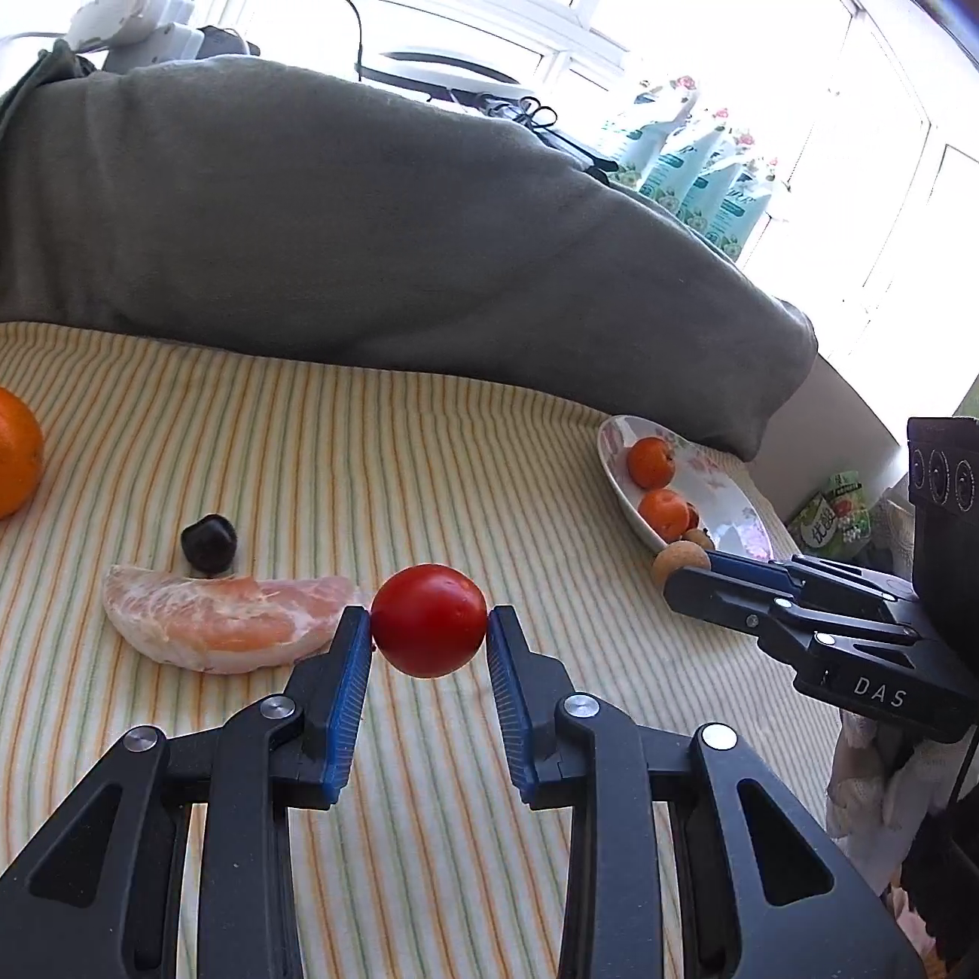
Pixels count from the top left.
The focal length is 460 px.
For someone facing the lens head-on, which arm, left or right, could reach the peeled citrus segment without crossing their body?
Right.
Which direction, left or right as seen by the camera, moves the peeled citrus segment horizontally farther from the red tomato at [429, 622]?
Left.
Suppose the striped cloth at [213, 422] gets nudged to the left in the picture; would it end up more centred?
No.
